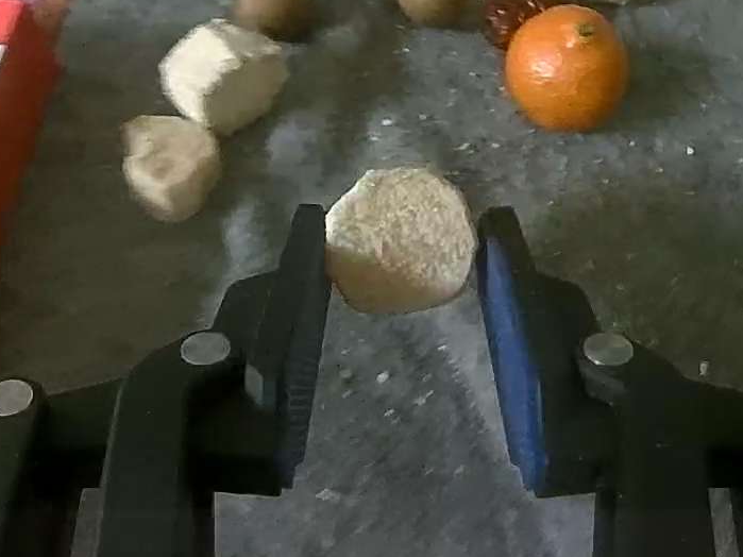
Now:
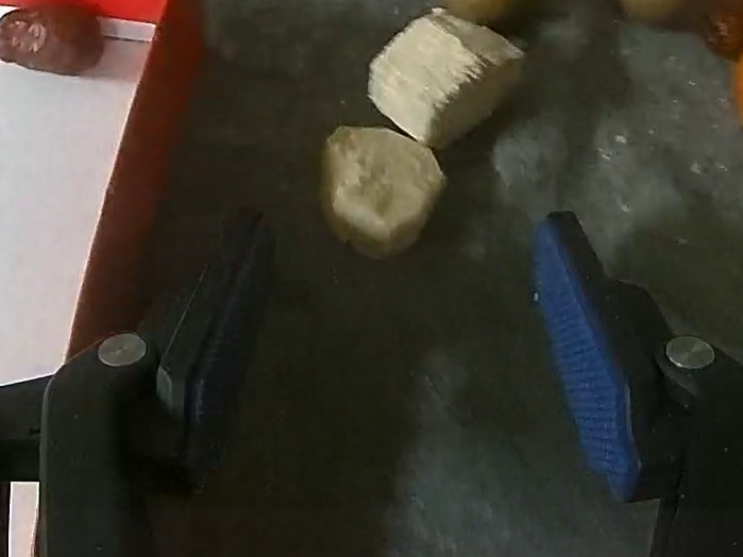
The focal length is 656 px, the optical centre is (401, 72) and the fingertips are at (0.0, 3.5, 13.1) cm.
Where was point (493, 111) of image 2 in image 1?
[272, 103]
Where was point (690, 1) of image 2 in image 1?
[460, 0]
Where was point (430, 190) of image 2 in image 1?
[201, 162]
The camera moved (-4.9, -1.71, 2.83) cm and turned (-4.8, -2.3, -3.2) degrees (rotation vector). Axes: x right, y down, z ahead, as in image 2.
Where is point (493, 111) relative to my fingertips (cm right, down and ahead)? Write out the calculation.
Same point in image 1: (272, 103)
Lens distortion: small
With the camera's turn undone = (272, 103) rotated by (4.8, 2.3, 3.2) degrees = (299, 42)
Disparity in x = 299 − 493 = -194 px
Pixels from centre = 299 − 401 = -102 px
Depth = (focal length × move right − pixels from centre × move ahead) / disparity = (656 × (-4.9) − (-102) × 2.83) / (-194) = (-3214.4 − (-288.66)) / (-194) = -2925.74 / (-194) = 15.1 cm
Right of the camera = (x − centre x) × depth / focal length = (493 − 401) × 15.1 / 656 = 2.1 cm
Down from the camera = (y − centre y) × depth / focal length = (111 − 72) × 15.1 / 656 = 0.9 cm
Offset = (right, down, depth) − fingertips = (2.1, 0.9, 15.1) − (0.0, 3.5, 13.1) = (2.1, -2.6, 2.0) cm
Would closing now pinch that exact spot? no
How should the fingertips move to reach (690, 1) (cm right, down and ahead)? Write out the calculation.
Same point in image 1: (460, 0)
Lens distortion: too large to triangulate
Depth ≈ 16.1 cm
Right of the camera ≈ 7.6 cm
Down from the camera ≈ -1.9 cm
Offset = (right, down, depth) − fingertips = (7.6, -1.9, 16.1) − (0.0, 3.5, 13.1) = (7.6, -5.4, 3.0) cm
Would closing now pinch that exact spot? no
